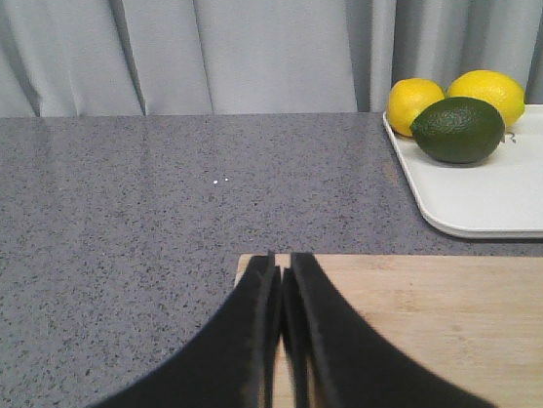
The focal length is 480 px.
> What's the camera's distance to point 443,252, in cm?
36.9 cm
> What depth does the camera see point 372,23 at, in cm?
57.2 cm
> Please determine how far apart point 443,252 and point 356,65 are. (Unit: cm)
31.9 cm
> Is point 484,314 less than 40 cm from the camera? (yes/no)
Yes
